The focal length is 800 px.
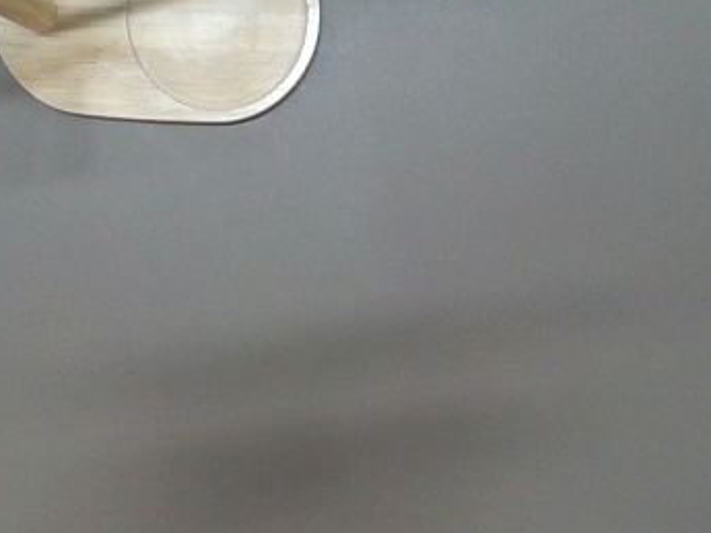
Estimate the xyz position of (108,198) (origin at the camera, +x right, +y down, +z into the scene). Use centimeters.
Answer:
(-17.3, -4.7, 54.8)

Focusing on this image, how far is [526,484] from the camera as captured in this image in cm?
58.5

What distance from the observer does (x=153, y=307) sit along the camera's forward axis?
1.832ft

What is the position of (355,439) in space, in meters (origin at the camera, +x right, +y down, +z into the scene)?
(-0.001, 0.126, 0.576)

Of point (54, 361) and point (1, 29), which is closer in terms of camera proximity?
point (1, 29)

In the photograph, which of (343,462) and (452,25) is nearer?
(452,25)

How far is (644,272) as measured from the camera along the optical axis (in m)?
0.569

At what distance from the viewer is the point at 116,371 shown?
0.563 metres

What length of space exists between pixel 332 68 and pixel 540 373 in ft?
0.840

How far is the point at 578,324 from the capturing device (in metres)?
0.572

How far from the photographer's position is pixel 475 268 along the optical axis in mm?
564

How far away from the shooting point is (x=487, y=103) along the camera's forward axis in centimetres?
55.0

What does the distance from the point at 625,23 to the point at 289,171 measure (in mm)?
239

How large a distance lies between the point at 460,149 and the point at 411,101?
4.6 cm

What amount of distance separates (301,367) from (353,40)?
227 millimetres

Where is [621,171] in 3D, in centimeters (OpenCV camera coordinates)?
(17.7, -6.2, 55.9)

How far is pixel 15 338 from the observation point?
0.557m

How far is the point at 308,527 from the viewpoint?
0.584 metres

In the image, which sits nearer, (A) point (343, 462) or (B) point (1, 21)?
(B) point (1, 21)

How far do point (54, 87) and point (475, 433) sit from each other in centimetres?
38.0

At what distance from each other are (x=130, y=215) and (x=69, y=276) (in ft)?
0.209
